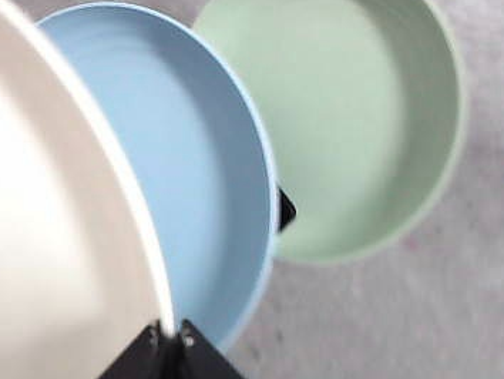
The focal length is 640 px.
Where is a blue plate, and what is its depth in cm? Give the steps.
Pixel: (182, 117)
Endpoints: (118, 3), (255, 301)
Span in the image = sqrt((255 - 118)**2 + (301 - 3)**2) = 328 px
Physical span ~ 15.3 cm
Distance from the camera = focal length * physical span / span in the image = 640 * 15.3 / 328 = 29.9 cm
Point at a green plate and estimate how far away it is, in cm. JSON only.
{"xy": [340, 50], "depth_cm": 40.4}
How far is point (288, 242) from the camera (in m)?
0.426
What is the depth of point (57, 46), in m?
0.337
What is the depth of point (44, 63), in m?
0.144
